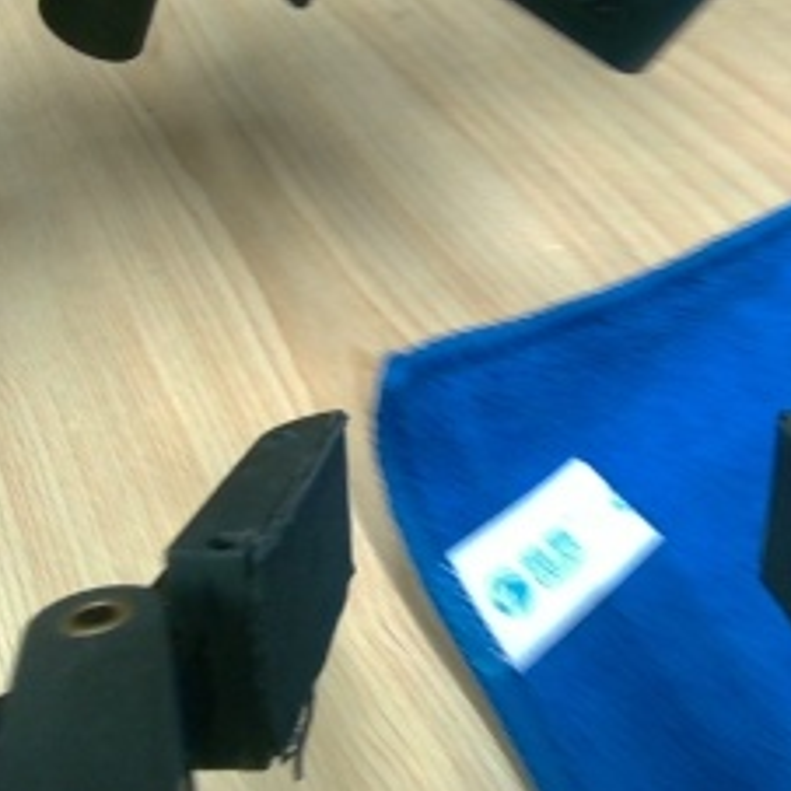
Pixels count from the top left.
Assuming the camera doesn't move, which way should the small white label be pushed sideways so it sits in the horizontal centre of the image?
left

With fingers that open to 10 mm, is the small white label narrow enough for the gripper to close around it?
no

